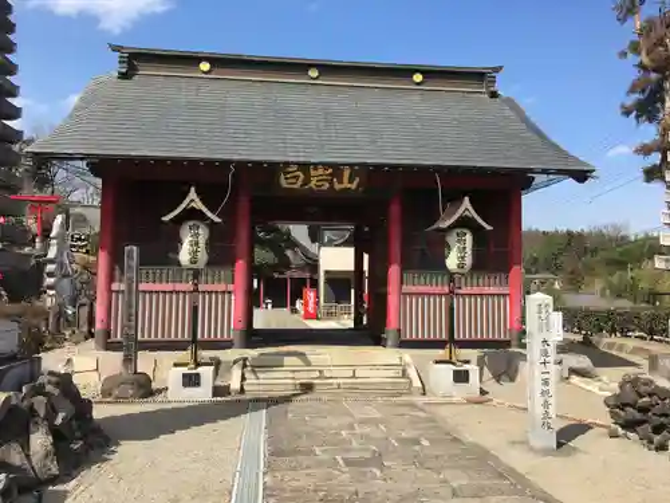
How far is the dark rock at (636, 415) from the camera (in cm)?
817.2
